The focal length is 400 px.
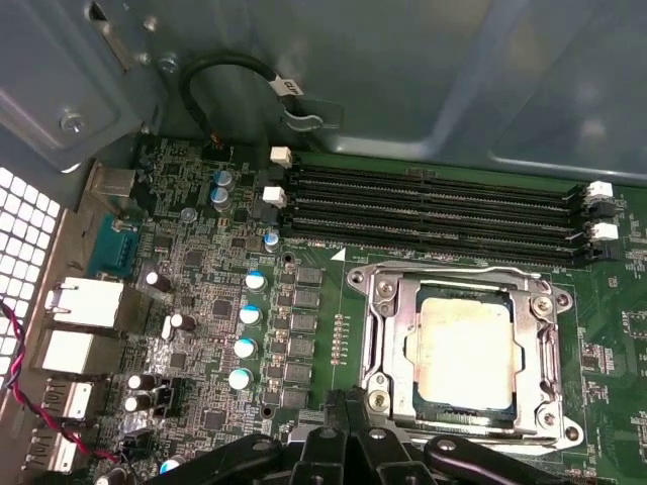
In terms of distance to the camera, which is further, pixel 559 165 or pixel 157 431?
pixel 559 165

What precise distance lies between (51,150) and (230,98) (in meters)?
0.07

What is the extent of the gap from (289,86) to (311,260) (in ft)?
0.25

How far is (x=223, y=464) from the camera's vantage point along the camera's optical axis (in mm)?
88

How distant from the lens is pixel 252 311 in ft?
0.56

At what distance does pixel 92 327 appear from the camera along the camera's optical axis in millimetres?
153

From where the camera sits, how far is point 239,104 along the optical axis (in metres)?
0.17

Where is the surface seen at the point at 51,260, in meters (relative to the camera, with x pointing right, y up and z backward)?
(-0.101, -0.005, -0.147)

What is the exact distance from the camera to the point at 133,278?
181 millimetres

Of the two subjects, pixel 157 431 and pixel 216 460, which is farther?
pixel 157 431

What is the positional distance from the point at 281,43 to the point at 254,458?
13.3 cm

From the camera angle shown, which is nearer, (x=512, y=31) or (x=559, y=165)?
(x=512, y=31)

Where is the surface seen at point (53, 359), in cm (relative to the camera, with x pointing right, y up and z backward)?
(-9.8, -4.0, -14.3)

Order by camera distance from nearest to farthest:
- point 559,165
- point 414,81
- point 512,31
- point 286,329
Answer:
point 512,31
point 414,81
point 286,329
point 559,165

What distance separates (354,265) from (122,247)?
0.345ft

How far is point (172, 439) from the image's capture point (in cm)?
16.2

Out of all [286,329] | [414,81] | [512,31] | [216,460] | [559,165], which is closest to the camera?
[216,460]

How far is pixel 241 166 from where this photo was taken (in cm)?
20.0

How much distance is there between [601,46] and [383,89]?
0.241 feet

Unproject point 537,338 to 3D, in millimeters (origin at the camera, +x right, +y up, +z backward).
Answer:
(92, -39, -171)

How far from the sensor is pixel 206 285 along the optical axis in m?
0.18

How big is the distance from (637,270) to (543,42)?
0.409 ft

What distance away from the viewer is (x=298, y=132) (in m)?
0.19
